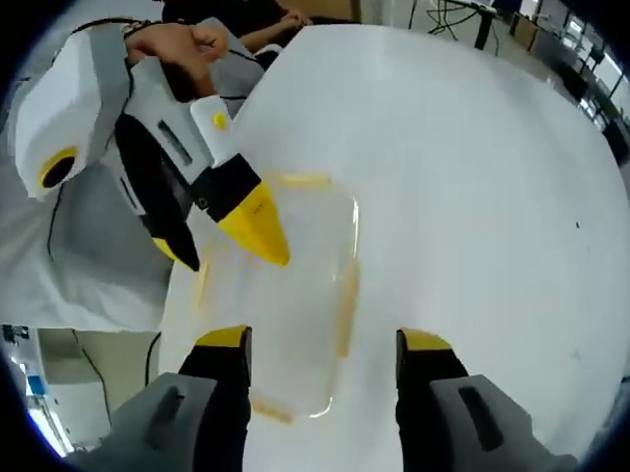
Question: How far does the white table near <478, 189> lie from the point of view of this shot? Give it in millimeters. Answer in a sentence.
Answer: The distance from the camera to the white table near <478, 189> is 203 millimeters.

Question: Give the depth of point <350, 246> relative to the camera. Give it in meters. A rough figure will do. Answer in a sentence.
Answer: Point <350, 246> sits 0.21 meters from the camera.

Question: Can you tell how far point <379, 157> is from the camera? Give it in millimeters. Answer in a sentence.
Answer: Point <379, 157> lies at roughly 233 millimeters from the camera.

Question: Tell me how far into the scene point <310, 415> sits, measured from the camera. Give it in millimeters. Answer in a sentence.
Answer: Looking through the camera, point <310, 415> is about 167 millimeters away.

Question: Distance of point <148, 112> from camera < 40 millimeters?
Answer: no

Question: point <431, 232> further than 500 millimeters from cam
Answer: no

